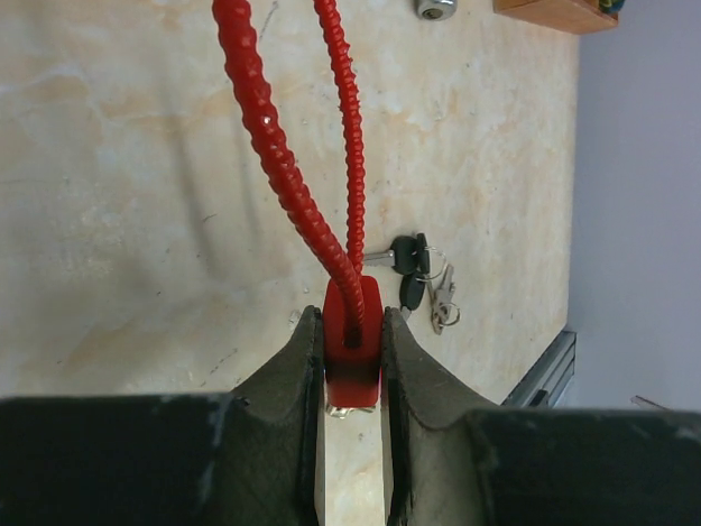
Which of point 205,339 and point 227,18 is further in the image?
point 205,339

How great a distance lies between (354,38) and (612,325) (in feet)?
2.166

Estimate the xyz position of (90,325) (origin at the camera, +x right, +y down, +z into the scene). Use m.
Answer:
(-0.074, 0.018, 0.124)

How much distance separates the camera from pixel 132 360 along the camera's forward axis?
0.135m

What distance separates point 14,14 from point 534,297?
508 mm

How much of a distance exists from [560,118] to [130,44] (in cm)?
54.7

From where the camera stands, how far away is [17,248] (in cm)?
10.9

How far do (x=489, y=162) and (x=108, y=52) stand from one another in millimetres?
302

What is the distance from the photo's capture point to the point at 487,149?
14.03 inches

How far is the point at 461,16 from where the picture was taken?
0.299 meters

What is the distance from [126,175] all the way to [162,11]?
5.2cm

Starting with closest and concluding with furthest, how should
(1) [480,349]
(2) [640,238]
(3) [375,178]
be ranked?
(3) [375,178], (1) [480,349], (2) [640,238]

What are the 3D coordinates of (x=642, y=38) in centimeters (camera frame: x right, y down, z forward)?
(40.9, -31.4, 60.3)

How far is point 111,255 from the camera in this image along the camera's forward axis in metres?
0.127

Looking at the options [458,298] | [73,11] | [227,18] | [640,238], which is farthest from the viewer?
[640,238]

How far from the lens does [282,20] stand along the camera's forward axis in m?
0.172

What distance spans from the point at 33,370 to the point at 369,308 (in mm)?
91

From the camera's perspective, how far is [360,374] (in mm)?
123

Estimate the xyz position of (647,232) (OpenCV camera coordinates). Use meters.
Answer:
(0.438, -0.045, 0.635)

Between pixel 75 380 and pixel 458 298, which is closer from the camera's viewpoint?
pixel 75 380

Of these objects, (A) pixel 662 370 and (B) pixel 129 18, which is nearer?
(B) pixel 129 18

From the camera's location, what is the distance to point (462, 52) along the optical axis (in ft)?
1.000

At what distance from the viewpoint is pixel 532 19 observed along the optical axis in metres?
0.401
